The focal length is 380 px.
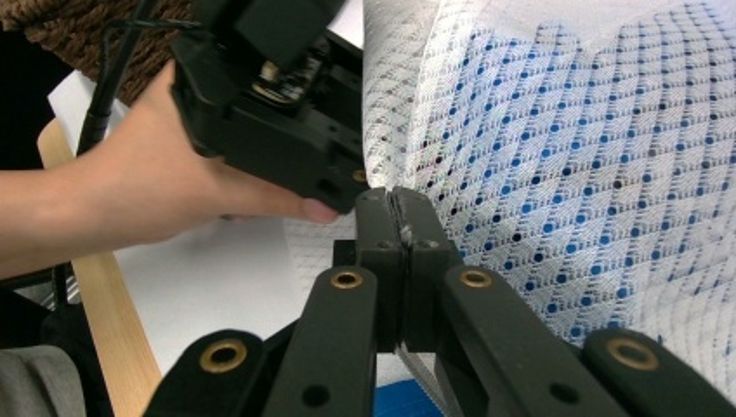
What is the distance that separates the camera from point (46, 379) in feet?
0.941

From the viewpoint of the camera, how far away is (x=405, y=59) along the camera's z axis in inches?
5.84

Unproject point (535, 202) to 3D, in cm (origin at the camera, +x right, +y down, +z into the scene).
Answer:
(6.1, -0.2, 13.5)

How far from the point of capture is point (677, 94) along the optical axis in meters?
0.157

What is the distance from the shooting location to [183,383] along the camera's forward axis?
5.2 cm

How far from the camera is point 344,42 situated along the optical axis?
0.162m

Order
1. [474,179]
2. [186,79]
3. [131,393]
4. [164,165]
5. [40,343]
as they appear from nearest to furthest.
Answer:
[186,79], [474,179], [164,165], [131,393], [40,343]

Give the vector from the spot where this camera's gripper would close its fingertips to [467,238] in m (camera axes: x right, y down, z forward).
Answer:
(0.027, 0.005, 0.024)

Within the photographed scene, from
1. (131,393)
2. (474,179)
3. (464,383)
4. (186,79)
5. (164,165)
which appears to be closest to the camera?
(464,383)

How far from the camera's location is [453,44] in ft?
0.512

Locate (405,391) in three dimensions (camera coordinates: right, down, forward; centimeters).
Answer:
(1.7, 8.0, 16.4)

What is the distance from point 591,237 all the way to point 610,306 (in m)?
0.024

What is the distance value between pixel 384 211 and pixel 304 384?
54 mm

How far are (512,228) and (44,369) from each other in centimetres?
36.4

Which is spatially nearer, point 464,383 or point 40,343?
point 464,383

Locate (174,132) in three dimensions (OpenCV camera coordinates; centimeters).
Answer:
(-8.1, -3.2, 15.9)

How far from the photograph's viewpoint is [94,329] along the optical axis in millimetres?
274

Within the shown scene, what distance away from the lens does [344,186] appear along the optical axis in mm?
144

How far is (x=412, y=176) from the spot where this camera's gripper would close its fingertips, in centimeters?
3.4

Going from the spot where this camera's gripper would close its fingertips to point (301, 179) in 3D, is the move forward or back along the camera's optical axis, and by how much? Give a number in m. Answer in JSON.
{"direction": "forward", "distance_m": 0.031}

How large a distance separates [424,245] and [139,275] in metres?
0.246

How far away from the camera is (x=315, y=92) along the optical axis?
0.511 ft

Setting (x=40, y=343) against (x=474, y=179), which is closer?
(x=474, y=179)

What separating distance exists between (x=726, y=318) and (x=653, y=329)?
0.028m

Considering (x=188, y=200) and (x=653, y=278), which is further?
(x=188, y=200)

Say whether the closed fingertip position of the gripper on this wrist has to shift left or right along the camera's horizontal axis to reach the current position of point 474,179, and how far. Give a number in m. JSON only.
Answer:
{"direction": "right", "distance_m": 0.032}
